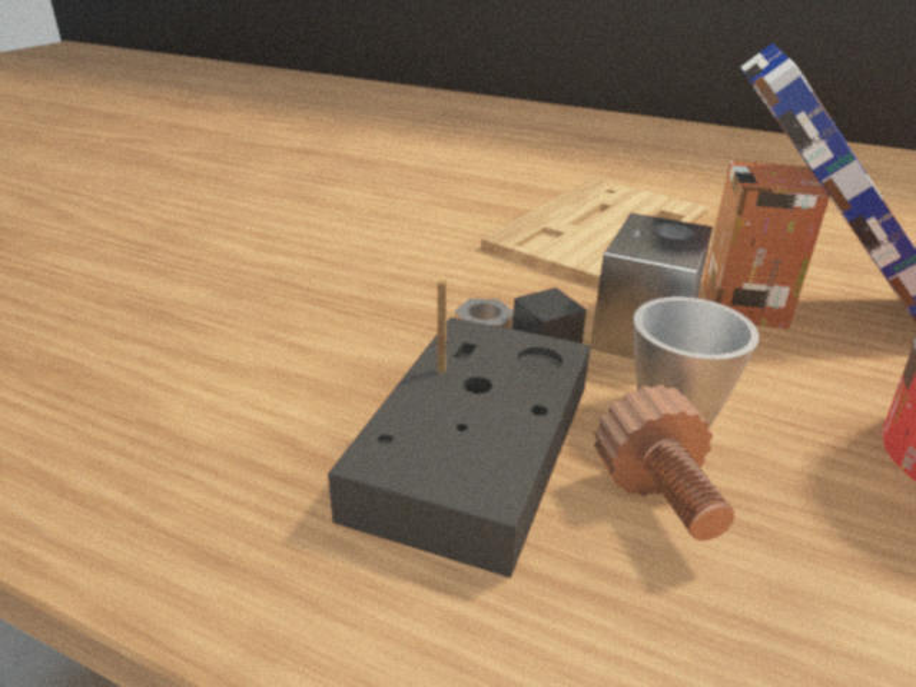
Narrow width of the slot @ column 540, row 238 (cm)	2.0 centimeters
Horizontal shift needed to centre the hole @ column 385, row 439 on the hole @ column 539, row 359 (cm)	9.9 centimeters
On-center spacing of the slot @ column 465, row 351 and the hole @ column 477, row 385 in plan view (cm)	3.1 centimeters
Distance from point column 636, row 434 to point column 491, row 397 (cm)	7.1 centimeters
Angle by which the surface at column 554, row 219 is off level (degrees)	0 degrees
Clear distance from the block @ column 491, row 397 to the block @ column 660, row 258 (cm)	4.2 centimeters
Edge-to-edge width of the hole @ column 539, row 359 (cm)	2.4 centimeters
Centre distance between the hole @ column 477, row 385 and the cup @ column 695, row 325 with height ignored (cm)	10.8 centimeters
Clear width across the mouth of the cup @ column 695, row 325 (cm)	5.2 centimeters
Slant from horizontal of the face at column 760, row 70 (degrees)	43 degrees
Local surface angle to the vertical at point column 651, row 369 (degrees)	10 degrees
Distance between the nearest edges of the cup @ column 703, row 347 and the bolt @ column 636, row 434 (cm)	1.1 centimeters
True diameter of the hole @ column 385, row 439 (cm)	0.7 centimeters
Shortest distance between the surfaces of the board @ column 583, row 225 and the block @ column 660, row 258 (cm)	1.0 centimeters
